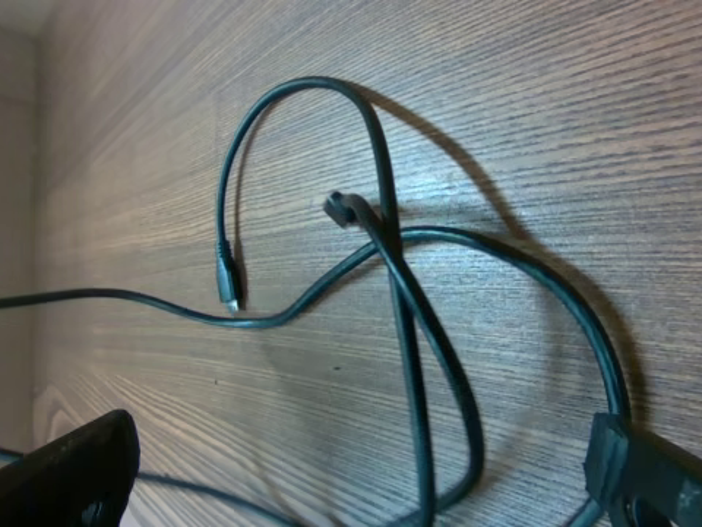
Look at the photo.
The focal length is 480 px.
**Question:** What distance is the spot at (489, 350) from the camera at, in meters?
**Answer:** 0.171 m

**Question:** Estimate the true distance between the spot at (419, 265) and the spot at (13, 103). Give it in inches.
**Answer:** 33.1 in

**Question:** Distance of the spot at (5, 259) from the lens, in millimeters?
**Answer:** 758 mm

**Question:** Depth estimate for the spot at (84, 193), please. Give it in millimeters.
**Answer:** 569 mm

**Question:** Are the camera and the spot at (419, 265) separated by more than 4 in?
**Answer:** yes

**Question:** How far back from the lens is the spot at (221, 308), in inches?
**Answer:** 12.5 in

